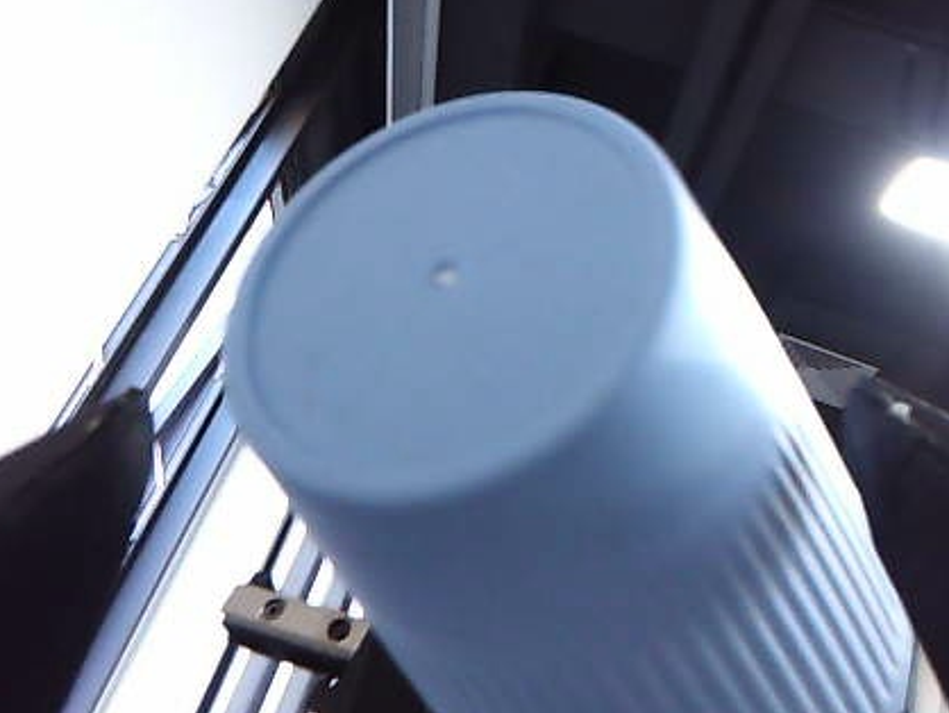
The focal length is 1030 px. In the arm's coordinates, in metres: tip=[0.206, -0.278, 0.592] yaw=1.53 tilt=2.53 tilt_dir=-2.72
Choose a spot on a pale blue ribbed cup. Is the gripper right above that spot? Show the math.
Pale blue ribbed cup: pixel (507, 344)
Going straight down, the gripper lands at: (419, 651)
Gap right in the picture ≈ 0.004 m
Gap up in the picture ≈ -0.032 m (measured in the arm's xy plane; from this camera angle, the point appears above the landing spot)
Picture right, in the arm's axes = (cos(yaw), sin(yaw)) = (cos(1.53), sin(1.53)) = (0.041, 0.999)
Picture up, in the arm's axes = (-sin(yaw), cos(yaw)) = (-0.999, 0.041)
Move = gap right × picture right + gap up × picture up = 0.004 × (0.041, 0.999) + (-0.032) × (-0.999, 0.041) = (0.032, 0.003) m
New position = tip + move = (0.206, -0.278) + (0.032, 0.003) = (0.238, -0.275) m
Length of the move = √(0.032² + 0.003²) = 0.032 m
Lined up (within 0.02 m)? 0.032 ≥ 0.02, so no
